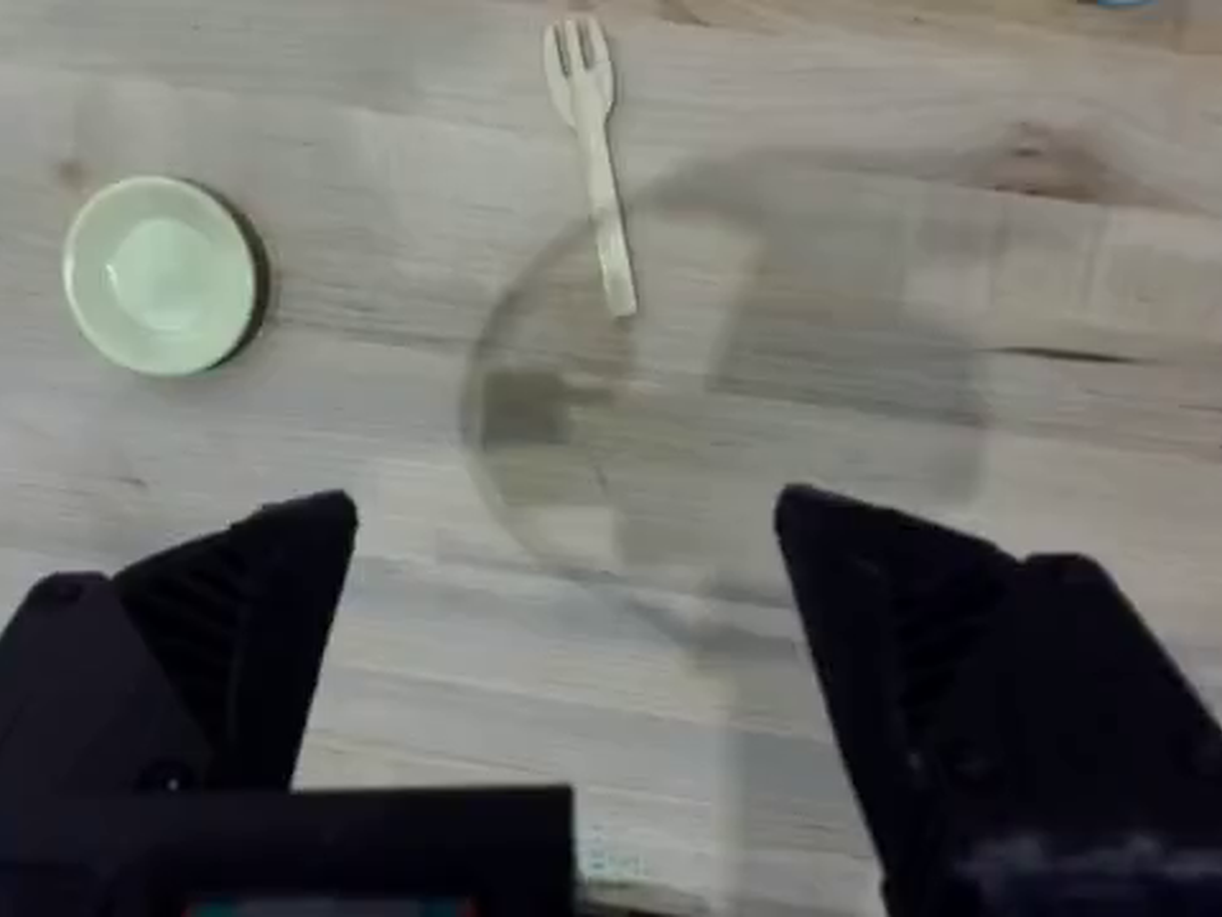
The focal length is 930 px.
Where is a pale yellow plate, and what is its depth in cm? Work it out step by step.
Location: (159, 278)
Endpoints: (160, 177), (160, 373)
Apparent size = 373 − 177 = 196 px
Real size ≈ 7.9 cm
Depth = focal length × real size ÷ apparent size = 930 × 7.9 ÷ 196 = 37.5 cm
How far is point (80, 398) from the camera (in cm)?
40.1
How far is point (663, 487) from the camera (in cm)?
39.0
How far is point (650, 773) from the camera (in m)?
0.417
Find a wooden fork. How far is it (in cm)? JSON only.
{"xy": [579, 64], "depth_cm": 35.4}
